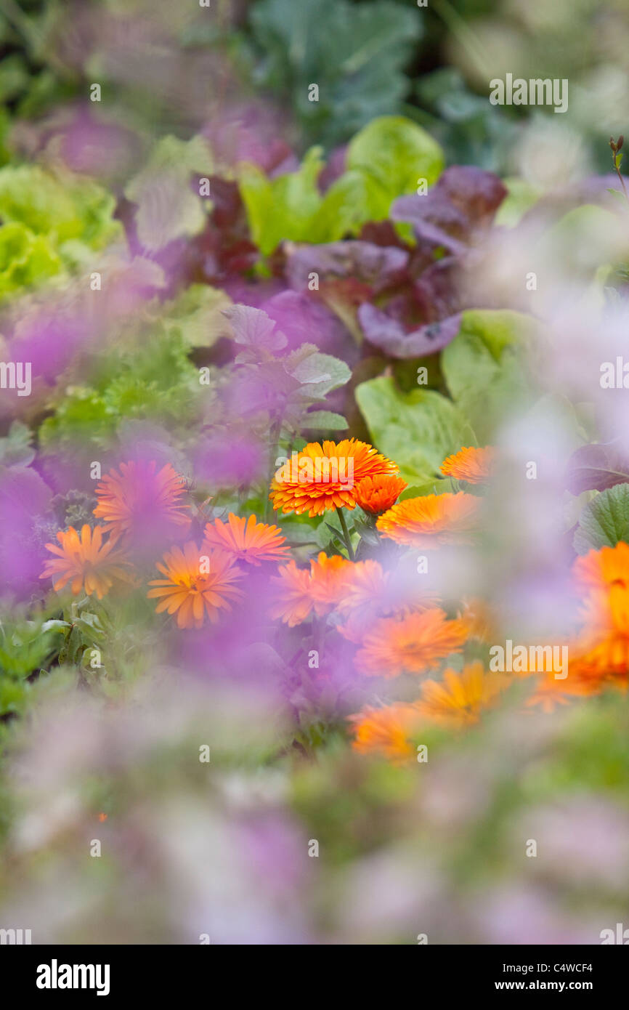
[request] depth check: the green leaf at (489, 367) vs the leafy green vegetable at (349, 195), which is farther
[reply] The leafy green vegetable.
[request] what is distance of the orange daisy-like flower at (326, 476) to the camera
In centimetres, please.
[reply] 72.5 cm.
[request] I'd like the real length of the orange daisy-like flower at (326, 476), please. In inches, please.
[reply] 2.5 in.
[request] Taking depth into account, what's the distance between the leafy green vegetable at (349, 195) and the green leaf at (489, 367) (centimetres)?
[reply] 23.5 cm.
